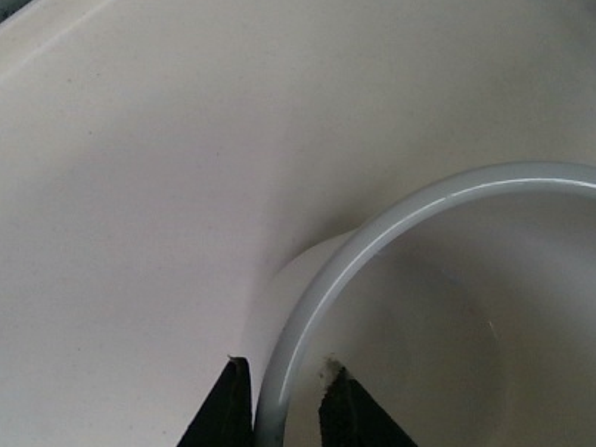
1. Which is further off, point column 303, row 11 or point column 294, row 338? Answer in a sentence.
Point column 303, row 11 is farther.
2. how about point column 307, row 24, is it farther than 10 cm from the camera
yep
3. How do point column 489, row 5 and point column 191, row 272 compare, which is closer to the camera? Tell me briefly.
Looks like point column 191, row 272.
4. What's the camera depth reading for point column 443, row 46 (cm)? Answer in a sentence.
It's roughly 20 cm from the lens.
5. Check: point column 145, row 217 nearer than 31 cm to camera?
yep
